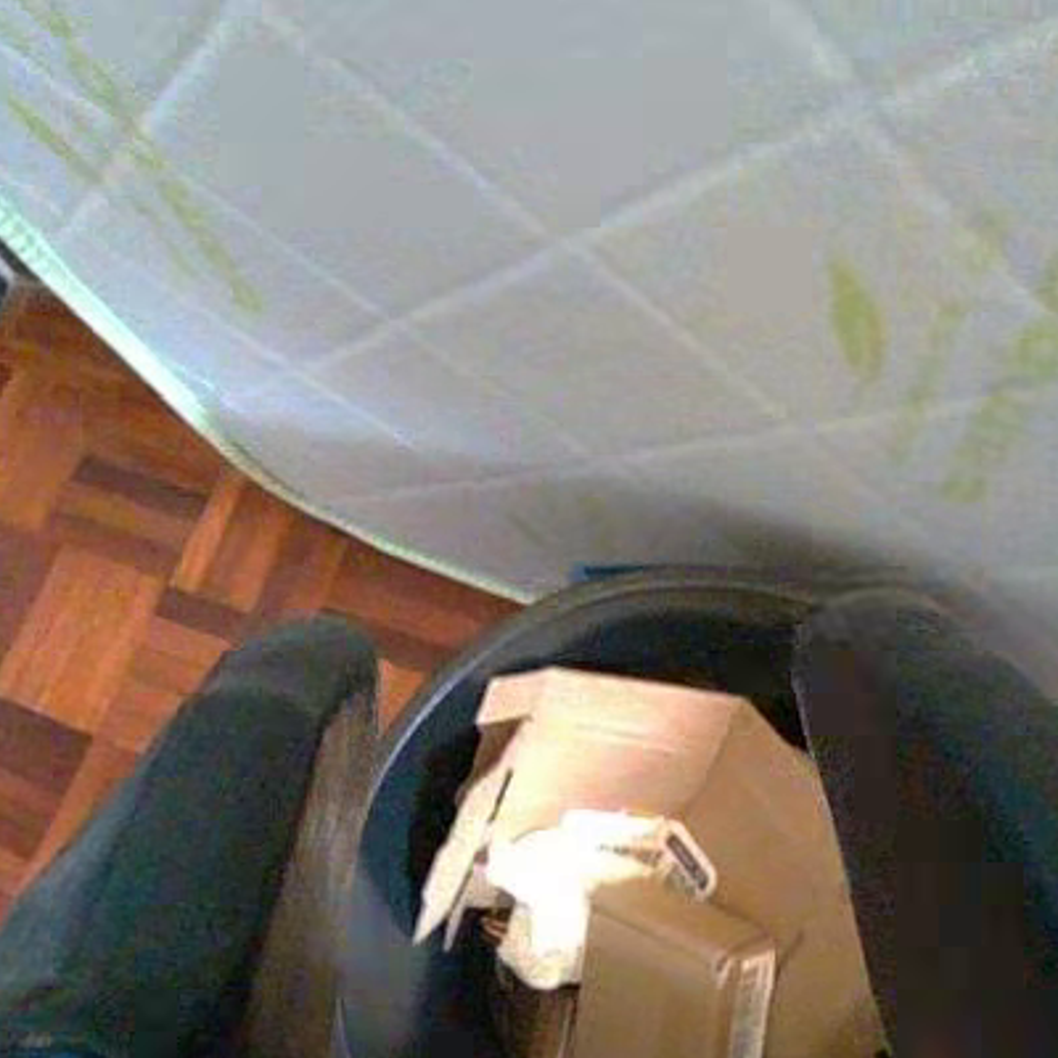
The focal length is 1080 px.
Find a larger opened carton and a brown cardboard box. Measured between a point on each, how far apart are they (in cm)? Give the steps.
Larger opened carton: pixel (628, 755), depth ≈ 49.3 cm
Brown cardboard box: pixel (670, 1035), depth ≈ 48.2 cm
Gap in the image plane ≈ 12.6 cm
Depth gap = 49.3 - 48.2 = 1.1 cm
Total distance = √(gap in the image plane² + depth gap²) = √(12.6² + 1.1²) = 12.6 cm
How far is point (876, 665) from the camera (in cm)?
8.8
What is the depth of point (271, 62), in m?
0.257
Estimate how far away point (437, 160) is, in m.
0.271
